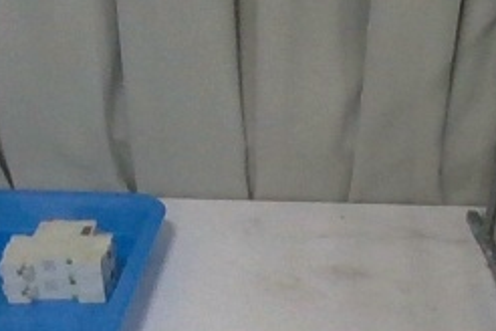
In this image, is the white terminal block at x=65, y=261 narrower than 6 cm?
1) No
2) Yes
1
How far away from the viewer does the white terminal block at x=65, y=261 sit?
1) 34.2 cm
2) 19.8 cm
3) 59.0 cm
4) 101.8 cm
3
